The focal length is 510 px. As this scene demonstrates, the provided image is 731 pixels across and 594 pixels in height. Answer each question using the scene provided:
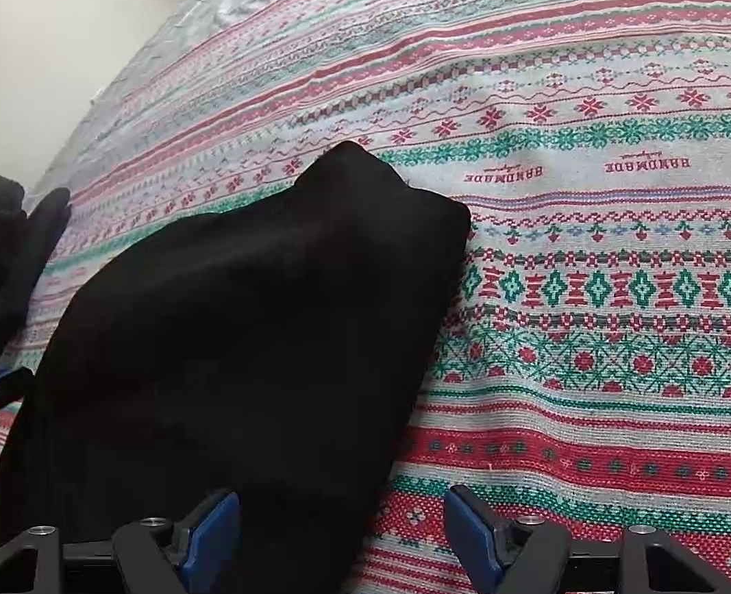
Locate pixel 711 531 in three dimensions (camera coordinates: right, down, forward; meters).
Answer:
(0.101, 0.062, 0.112)

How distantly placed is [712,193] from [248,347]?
0.681 feet

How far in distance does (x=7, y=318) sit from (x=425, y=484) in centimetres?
50.1

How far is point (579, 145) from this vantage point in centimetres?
21.9

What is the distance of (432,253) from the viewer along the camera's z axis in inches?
8.16

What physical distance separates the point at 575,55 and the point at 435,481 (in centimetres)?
24.3

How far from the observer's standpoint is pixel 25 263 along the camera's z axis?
511mm

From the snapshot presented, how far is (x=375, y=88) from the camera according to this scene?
0.33 meters

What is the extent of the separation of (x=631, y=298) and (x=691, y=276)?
2.5 cm

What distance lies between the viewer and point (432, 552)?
0.500 feet

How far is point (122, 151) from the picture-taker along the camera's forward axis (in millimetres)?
603

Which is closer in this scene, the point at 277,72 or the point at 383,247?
the point at 383,247

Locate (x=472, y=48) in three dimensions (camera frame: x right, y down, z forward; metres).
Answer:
(0.069, -0.164, 0.306)

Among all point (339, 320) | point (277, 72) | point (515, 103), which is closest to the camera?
point (339, 320)

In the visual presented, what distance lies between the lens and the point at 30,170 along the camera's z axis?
142.2 cm

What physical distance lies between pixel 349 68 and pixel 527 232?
241mm

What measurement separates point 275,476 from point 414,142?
0.19 metres

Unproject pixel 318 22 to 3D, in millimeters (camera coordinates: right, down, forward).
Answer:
(-45, -288, 482)

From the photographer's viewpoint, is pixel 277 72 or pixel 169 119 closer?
pixel 277 72

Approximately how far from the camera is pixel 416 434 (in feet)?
0.60

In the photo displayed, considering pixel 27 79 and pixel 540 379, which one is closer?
pixel 540 379

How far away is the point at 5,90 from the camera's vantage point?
1.33m

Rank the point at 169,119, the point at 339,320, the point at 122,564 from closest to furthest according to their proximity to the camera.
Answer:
the point at 122,564 → the point at 339,320 → the point at 169,119
